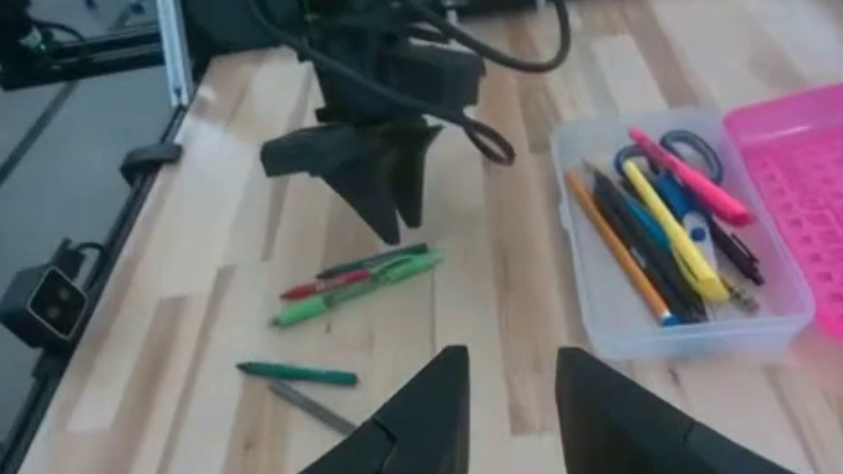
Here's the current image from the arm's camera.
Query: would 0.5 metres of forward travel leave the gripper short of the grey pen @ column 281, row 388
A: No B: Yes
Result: A
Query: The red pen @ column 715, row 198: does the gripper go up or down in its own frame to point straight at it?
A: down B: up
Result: A
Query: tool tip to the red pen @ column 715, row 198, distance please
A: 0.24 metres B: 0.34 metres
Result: B
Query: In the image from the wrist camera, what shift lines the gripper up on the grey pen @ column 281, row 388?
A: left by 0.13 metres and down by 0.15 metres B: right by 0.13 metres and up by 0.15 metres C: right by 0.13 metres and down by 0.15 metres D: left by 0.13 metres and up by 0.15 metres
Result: A
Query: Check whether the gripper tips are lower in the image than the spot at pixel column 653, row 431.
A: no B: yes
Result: A
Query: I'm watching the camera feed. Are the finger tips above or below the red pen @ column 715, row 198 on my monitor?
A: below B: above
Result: A
